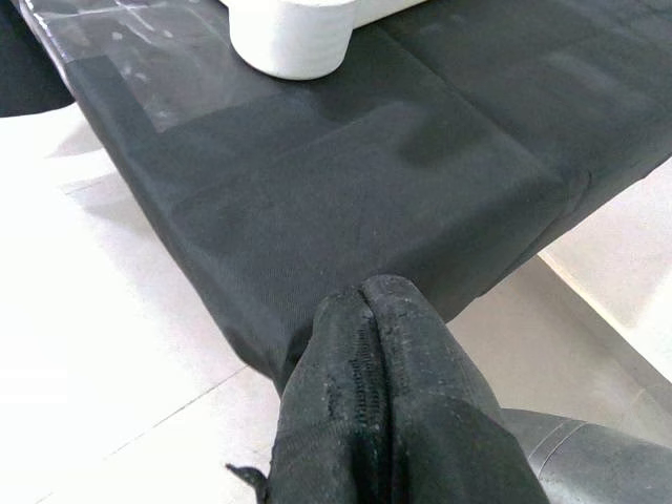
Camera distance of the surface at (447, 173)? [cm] about 24.8 cm
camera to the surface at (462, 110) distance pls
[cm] about 28.5 cm
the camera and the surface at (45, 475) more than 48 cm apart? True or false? true
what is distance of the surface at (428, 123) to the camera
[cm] about 27.1 cm
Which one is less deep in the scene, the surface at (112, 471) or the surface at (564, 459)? the surface at (564, 459)
